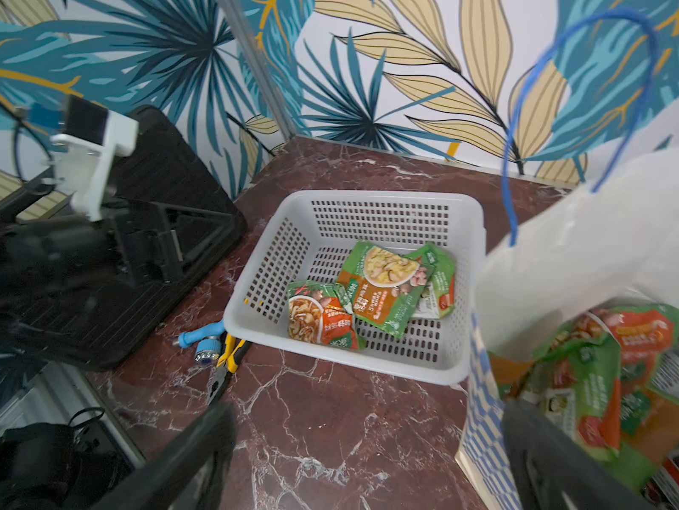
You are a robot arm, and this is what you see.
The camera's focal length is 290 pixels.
**Is the bag located at [675, 238] more or less of a hazard to an arm working on the left side of the view than to one on the right? Answer in JSON.**
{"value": "less"}

**When adding a border on one side to centre the bag located at [675, 238], which side gets the border, left or right? Answer in JSON.**
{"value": "right"}

